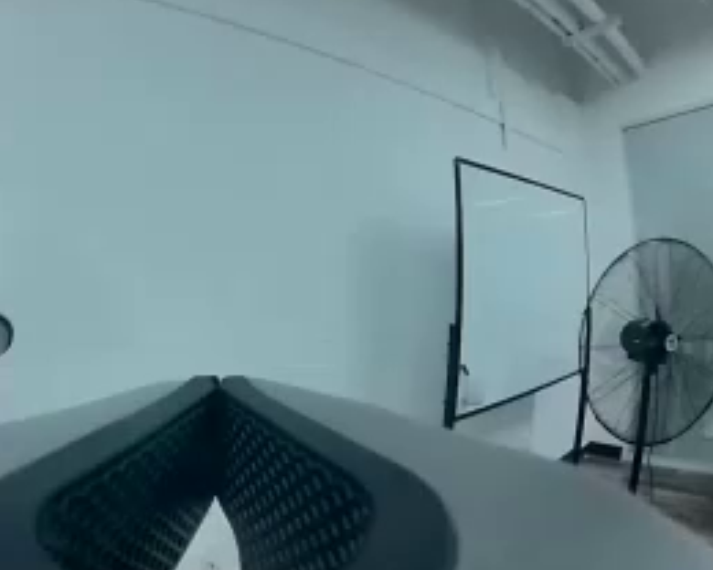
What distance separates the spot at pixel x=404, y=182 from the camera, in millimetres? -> 1734 millimetres.
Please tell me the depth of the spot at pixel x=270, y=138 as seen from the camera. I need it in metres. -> 1.310 metres.
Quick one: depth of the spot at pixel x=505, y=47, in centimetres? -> 244.1 centimetres.
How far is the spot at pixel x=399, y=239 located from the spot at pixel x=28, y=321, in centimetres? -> 133.6 centimetres.
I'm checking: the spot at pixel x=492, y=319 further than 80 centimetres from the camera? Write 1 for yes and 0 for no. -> 1
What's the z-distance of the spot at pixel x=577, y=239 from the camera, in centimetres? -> 215.6 centimetres.
